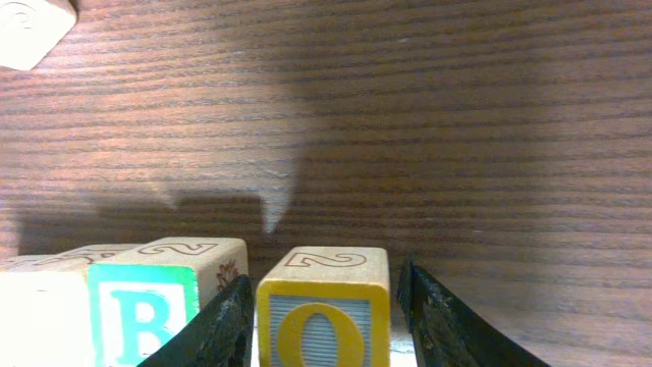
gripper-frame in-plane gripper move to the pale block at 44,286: left 7.1 centimeters; up 1.2 centimeters
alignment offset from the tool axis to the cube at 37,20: left 9.0 centimeters; up 7.4 centimeters
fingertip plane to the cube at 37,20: 4.2 centimeters
